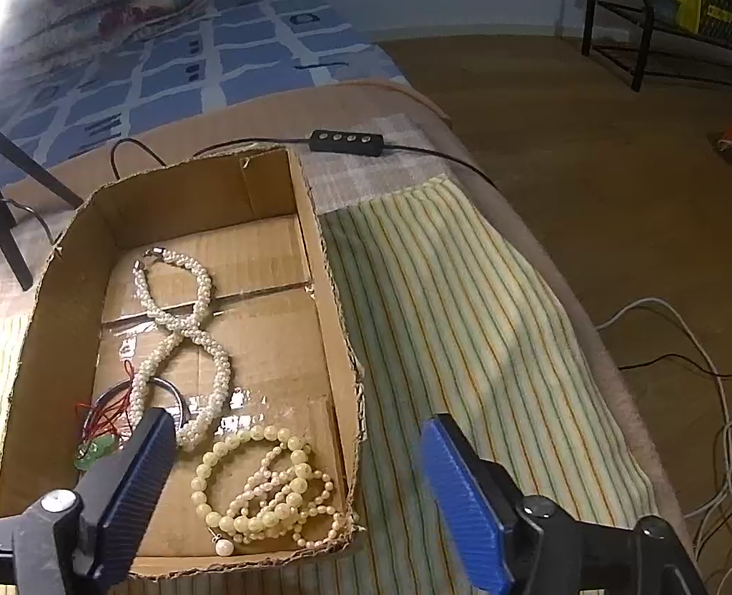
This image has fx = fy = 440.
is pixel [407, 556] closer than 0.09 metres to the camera nope
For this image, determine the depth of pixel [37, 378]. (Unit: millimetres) 195 millimetres
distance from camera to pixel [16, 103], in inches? 27.5 inches
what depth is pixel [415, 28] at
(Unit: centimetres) 149.4 centimetres
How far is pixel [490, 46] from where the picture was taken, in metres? 1.464 metres
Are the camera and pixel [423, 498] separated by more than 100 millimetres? yep
